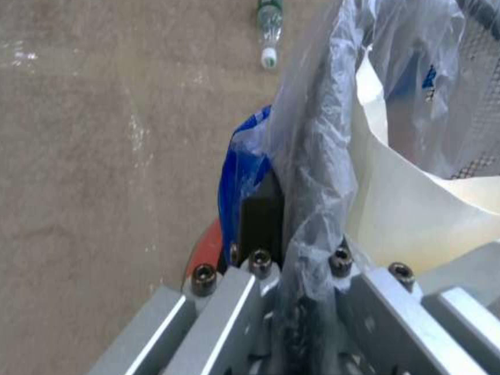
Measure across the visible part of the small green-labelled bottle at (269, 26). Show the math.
True size ≈ 5.1 cm
Endpoints: (258, 26), (281, 26)
Size in pixels = 281 − 258 = 23 px
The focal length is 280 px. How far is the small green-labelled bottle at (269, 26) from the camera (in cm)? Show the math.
Depth = focal length × true size ÷ size in pixels = 280 × 5.1 ÷ 23 = 62.1 cm
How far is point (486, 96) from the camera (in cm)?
15.9
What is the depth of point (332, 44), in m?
0.098
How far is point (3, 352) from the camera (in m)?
0.325
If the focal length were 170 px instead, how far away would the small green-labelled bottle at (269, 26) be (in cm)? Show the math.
Depth = focal length × true size ÷ size in pixels = 170 × 5.1 ÷ 23 = 37.7 cm
